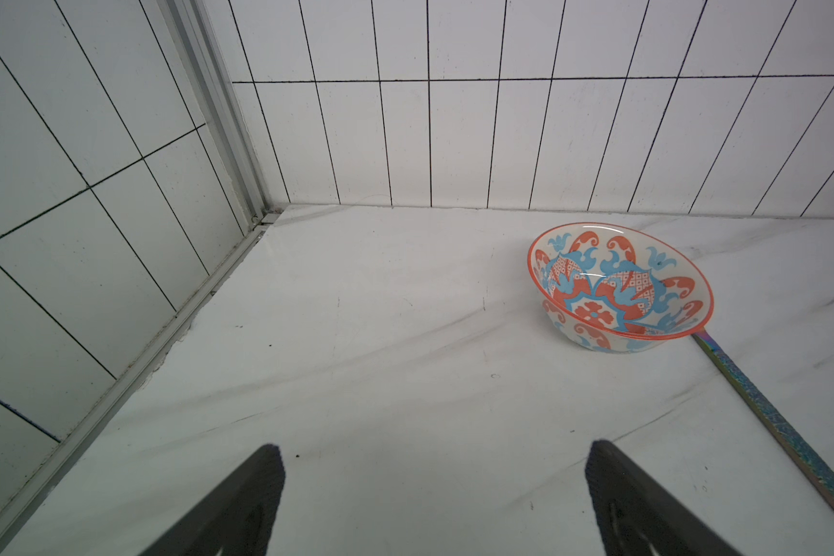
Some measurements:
### How far must you still advance to be level with the round bowl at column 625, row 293? Reply in plain English.
The gripper's remaining advance to be level with the round bowl is 17.2 cm.

### The round bowl — left of the gripper or not?
no

